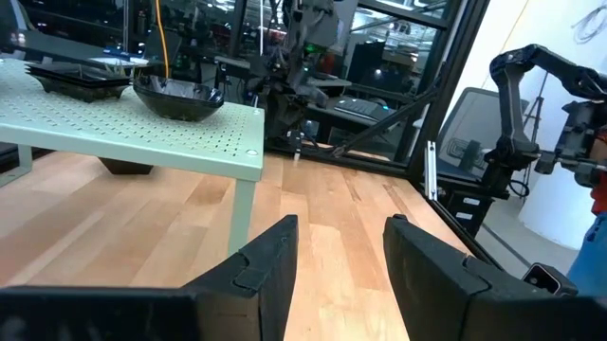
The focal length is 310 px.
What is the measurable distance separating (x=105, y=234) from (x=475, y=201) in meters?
0.878

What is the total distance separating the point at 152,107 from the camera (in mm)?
289

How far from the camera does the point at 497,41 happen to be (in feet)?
8.166

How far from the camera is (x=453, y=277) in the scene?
63 mm

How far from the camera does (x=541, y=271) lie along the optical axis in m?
0.393

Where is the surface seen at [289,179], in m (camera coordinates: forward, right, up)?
(0.614, -0.033, -0.012)

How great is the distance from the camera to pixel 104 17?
8.032ft

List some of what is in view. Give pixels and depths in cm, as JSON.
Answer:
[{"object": "box", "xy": [176, 100], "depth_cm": 28.3}]

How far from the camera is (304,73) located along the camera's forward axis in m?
0.512

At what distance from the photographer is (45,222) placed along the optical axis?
13.38 inches

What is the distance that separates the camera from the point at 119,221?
0.371 metres

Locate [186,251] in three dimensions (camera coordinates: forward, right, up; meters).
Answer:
(0.347, -0.136, -0.089)

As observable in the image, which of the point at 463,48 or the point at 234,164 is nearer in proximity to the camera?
the point at 234,164

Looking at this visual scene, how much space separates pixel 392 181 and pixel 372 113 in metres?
0.508

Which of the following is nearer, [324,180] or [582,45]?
[324,180]

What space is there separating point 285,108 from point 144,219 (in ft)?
0.945

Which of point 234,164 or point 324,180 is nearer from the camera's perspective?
point 234,164

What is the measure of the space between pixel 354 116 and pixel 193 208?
0.799m
